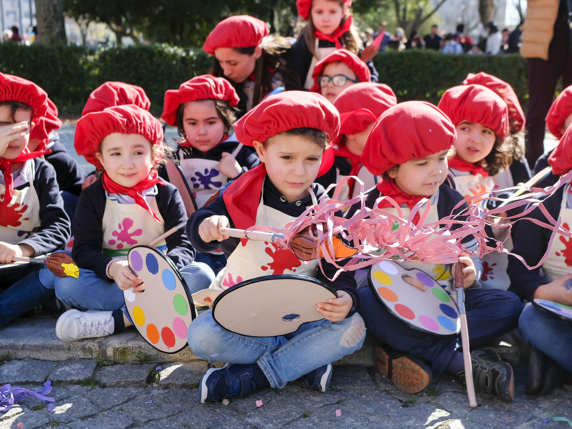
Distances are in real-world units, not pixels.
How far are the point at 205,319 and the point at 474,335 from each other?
3.71 feet

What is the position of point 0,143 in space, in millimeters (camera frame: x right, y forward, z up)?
(-1320, 2704, 328)

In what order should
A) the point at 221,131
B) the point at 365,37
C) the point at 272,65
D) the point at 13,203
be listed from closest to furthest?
the point at 13,203
the point at 221,131
the point at 272,65
the point at 365,37

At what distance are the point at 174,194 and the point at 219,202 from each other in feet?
1.99

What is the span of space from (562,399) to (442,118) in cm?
120

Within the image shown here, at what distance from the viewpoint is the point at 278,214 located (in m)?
2.29

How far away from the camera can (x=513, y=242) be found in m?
2.60

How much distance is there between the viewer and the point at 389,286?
2.36 metres

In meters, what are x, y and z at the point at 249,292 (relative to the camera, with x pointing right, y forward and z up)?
(-0.12, 1.98, -0.27)

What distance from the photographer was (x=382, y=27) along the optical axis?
47.8 ft

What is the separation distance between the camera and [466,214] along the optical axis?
79.7 inches

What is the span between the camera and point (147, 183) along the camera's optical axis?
8.93 feet

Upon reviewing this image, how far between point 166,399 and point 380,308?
0.93m

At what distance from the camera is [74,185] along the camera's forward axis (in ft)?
11.2

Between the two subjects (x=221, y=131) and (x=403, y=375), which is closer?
(x=403, y=375)

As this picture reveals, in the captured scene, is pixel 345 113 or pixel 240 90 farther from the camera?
pixel 240 90

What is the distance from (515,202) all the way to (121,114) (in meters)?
1.76

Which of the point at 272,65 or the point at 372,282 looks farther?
the point at 272,65

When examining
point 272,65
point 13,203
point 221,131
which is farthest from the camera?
point 272,65

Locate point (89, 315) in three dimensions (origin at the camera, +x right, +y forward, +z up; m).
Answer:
(-0.86, 2.56, -0.44)

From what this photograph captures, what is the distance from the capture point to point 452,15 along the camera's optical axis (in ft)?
196

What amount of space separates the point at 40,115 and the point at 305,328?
5.79 ft

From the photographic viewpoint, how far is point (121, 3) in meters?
16.8
